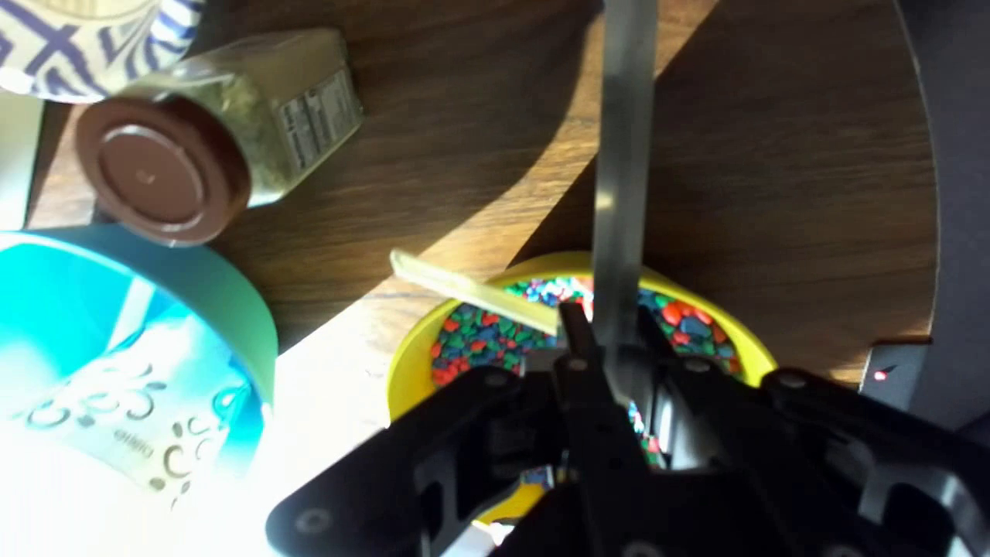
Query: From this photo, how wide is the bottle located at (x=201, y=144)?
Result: Around 5.0 centimeters, I'd say.
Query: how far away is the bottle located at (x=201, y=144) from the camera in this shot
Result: The bottle located at (x=201, y=144) sits about 15.2 centimeters away.
